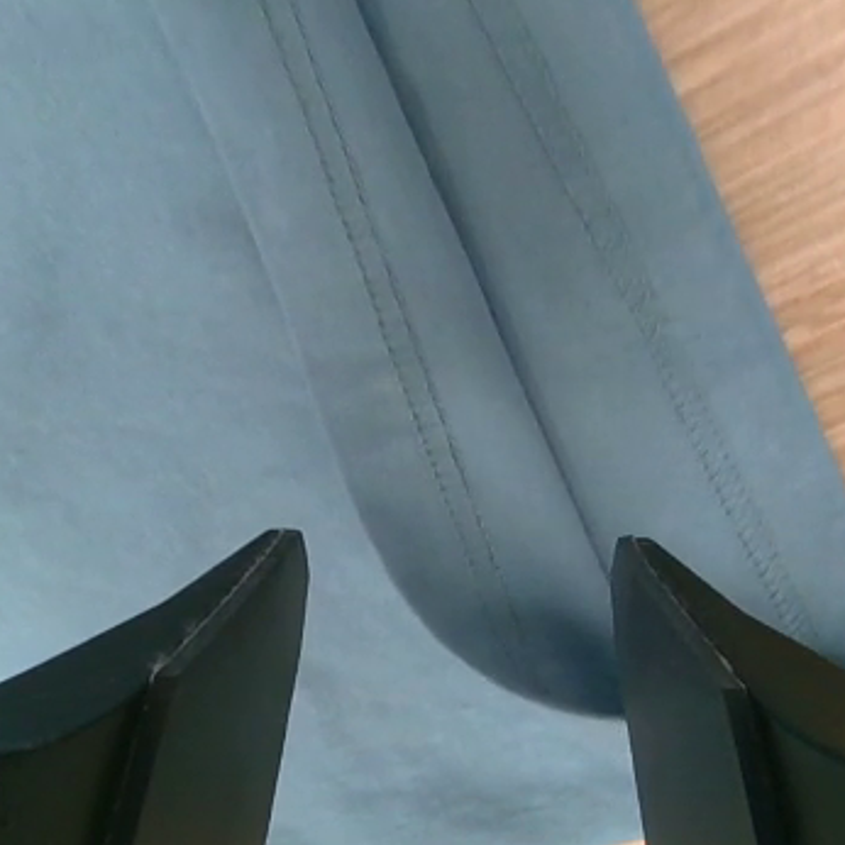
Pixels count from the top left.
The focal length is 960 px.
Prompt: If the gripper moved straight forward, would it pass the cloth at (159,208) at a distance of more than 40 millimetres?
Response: yes

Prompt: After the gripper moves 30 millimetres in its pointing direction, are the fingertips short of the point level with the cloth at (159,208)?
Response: yes

